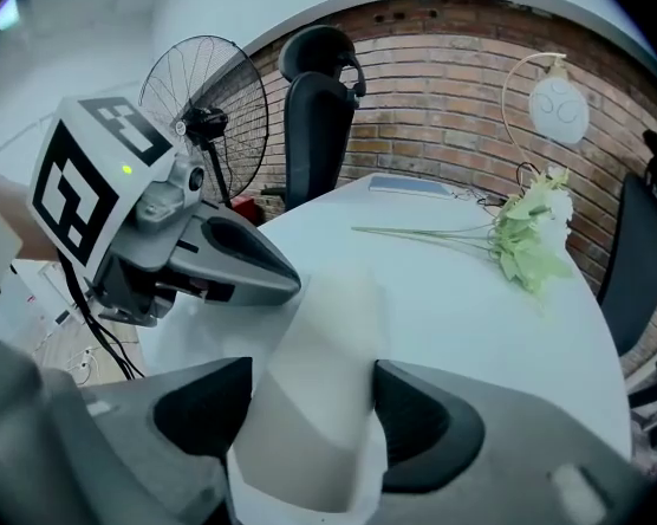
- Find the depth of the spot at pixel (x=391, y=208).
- 349 mm
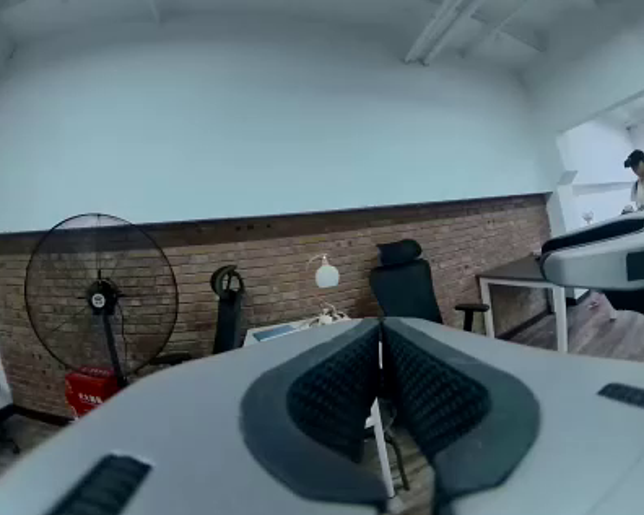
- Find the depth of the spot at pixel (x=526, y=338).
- 1855 mm
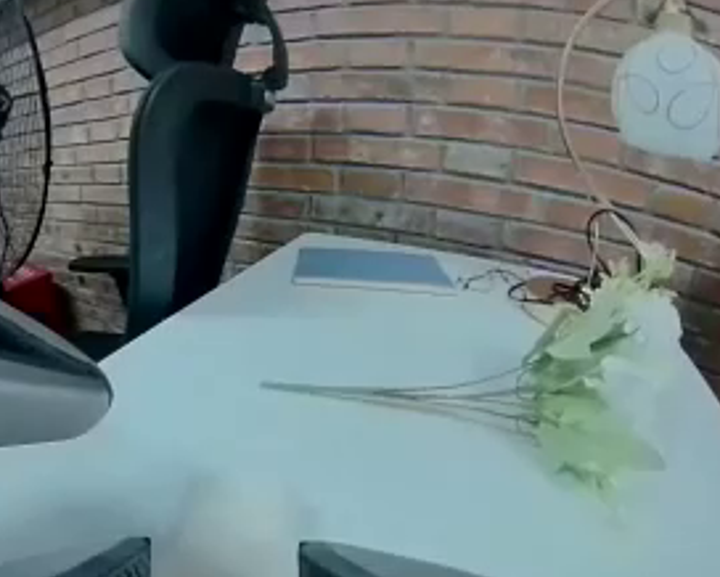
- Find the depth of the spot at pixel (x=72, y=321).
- 1191 mm
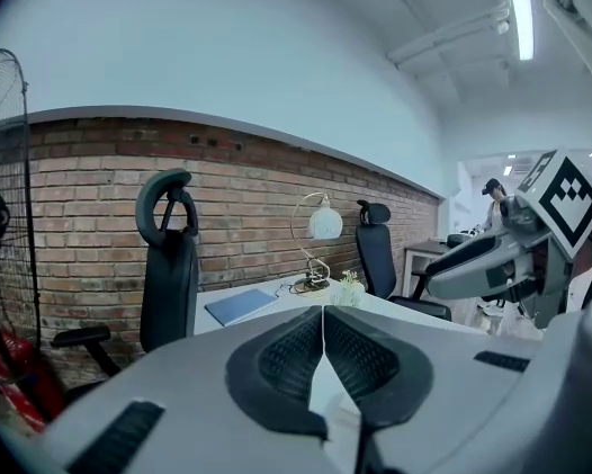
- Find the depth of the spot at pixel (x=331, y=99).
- 766 mm
